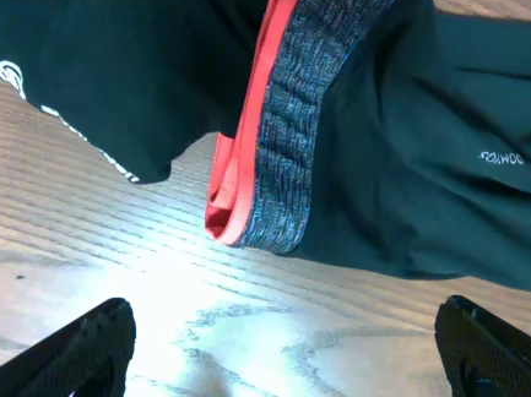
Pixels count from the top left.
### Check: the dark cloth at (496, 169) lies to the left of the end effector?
No.

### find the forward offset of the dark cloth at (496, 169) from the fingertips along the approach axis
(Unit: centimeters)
About 19.1 cm along the axis.

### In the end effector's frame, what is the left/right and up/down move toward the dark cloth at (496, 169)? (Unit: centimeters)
The gripper should go 15.2 cm to the right and 5.0 cm down.

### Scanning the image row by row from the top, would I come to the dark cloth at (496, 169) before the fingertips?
Yes.

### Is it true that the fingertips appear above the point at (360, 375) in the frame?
Yes.

